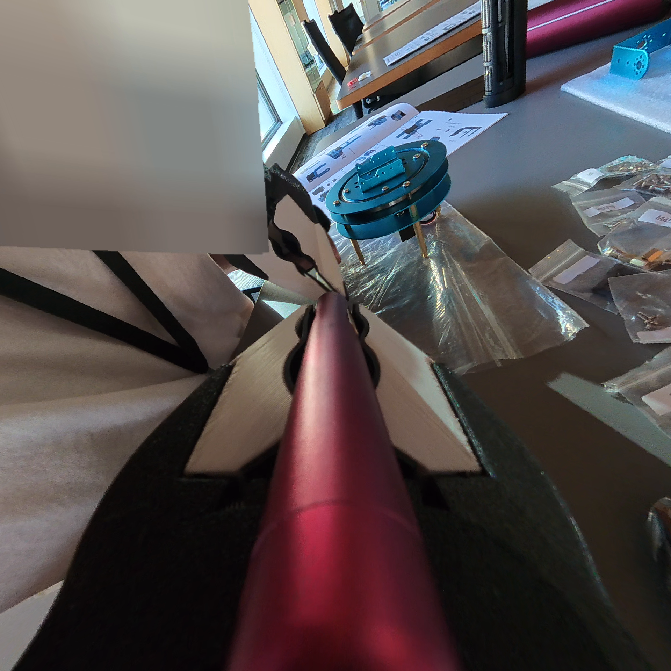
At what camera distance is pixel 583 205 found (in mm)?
237

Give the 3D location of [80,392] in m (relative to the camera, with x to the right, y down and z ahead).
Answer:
(-0.163, 0.037, 0.180)

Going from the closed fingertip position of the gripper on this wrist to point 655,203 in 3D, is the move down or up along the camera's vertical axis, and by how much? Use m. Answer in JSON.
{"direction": "up", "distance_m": 0.077}

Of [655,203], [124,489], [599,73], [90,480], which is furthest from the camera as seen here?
[599,73]

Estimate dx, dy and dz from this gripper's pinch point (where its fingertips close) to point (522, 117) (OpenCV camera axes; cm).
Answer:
(25.3, -27.9, 22.7)

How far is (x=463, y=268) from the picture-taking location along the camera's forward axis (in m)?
0.25

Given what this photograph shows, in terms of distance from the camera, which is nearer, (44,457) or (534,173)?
(44,457)

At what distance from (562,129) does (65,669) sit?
1.618 feet

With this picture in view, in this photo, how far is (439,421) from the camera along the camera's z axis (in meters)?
0.07

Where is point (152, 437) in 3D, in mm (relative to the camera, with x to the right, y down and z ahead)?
(-46, 25, 70)

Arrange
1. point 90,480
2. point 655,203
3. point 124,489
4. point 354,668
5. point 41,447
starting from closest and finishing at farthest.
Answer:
point 354,668, point 124,489, point 41,447, point 90,480, point 655,203

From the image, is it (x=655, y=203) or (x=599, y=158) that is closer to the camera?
(x=655, y=203)

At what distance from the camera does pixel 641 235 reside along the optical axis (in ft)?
0.64

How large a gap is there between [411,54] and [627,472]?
1.33 meters

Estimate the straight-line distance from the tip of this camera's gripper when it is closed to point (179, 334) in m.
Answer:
0.17

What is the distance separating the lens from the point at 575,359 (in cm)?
16.8

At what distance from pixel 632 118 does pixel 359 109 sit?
53.76 inches

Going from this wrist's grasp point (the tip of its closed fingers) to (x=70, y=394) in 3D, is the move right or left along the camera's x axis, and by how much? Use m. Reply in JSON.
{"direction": "left", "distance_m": 0.164}

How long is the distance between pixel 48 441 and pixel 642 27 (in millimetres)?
794

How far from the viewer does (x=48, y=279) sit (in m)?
0.18

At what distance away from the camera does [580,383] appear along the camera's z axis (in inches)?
6.28

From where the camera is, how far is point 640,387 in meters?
0.14

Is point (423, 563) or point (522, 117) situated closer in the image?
point (423, 563)

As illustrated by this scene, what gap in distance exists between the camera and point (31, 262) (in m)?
0.18

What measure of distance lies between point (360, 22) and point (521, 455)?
15.013ft

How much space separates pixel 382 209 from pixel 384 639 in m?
0.26

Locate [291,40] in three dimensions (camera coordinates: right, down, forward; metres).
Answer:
(-0.569, -3.863, 3.684)
